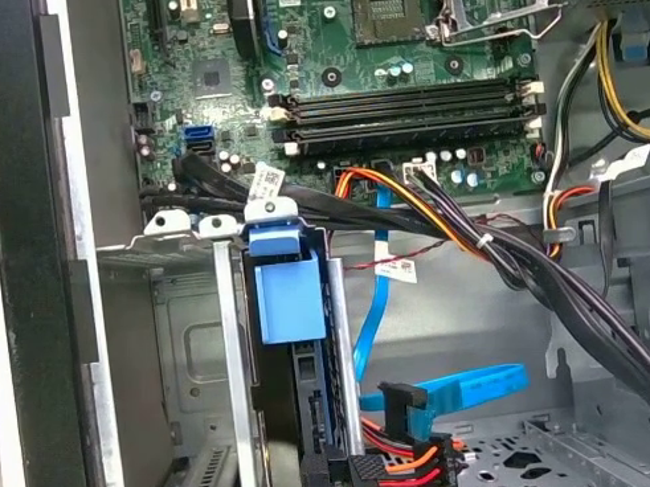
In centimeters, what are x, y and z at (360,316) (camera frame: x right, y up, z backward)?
(2.2, -4.6, -33.0)

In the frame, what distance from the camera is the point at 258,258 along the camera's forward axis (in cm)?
17.4

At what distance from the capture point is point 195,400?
12.41 inches

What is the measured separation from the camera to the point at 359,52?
324 mm

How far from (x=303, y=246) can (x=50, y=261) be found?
0.081 meters

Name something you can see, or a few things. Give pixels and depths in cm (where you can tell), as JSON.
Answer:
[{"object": "board", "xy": [322, 36], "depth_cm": 32.3}, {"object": "wires", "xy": [413, 465]}, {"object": "disk", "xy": [285, 294], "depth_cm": 17.2}]

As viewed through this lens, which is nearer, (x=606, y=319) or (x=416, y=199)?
(x=606, y=319)

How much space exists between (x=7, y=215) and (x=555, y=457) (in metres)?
0.281

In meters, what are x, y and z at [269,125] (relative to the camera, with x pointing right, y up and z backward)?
(-0.033, 0.070, -0.316)

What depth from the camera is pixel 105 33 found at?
0.923ft

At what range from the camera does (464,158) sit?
322 mm

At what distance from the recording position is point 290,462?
0.173 m

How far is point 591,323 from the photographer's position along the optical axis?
0.716ft

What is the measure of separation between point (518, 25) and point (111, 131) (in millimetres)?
243

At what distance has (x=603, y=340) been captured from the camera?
21.4 centimetres

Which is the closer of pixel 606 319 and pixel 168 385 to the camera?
pixel 606 319

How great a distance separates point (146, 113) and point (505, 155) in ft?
0.707

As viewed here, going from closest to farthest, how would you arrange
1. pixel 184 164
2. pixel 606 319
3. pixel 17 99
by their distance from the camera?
pixel 17 99 < pixel 606 319 < pixel 184 164
